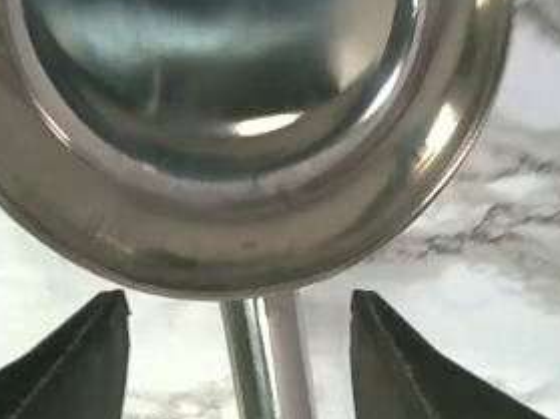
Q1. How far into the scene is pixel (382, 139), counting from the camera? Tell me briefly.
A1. The camera is 17.2cm from pixel (382, 139).

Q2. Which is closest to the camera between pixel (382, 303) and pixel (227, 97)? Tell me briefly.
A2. That's pixel (382, 303).

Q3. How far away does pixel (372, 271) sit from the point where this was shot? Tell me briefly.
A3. It's roughly 22.2cm from the lens.

